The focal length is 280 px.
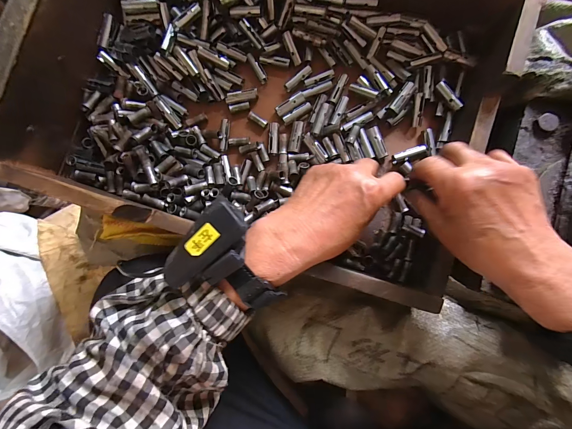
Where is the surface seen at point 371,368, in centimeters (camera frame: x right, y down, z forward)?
(9.5, 17.2, 31.8)

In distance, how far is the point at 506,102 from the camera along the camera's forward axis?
1.017ft

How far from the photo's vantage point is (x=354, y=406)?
55.5 cm

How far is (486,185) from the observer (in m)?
0.20

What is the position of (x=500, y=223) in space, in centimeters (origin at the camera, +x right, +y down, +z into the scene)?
(15.3, 0.6, 20.2)

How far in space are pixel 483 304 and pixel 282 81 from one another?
1.140 ft

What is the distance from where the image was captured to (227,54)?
0.34 meters

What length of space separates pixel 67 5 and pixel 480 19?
1.458ft

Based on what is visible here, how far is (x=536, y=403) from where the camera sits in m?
0.30

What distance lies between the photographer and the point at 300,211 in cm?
23.9

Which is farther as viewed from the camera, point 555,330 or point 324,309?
point 324,309

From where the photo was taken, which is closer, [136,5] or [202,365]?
[202,365]

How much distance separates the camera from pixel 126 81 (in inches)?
12.83

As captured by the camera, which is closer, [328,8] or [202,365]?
[202,365]

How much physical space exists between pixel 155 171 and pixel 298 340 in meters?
0.25

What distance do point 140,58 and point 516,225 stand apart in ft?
1.34

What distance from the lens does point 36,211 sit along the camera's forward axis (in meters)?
0.74

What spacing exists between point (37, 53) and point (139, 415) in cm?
33.3

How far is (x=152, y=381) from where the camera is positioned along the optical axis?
216 mm

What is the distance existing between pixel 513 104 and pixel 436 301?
22.9cm

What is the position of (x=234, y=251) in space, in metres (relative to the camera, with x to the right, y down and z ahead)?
(-0.038, 0.027, 0.206)
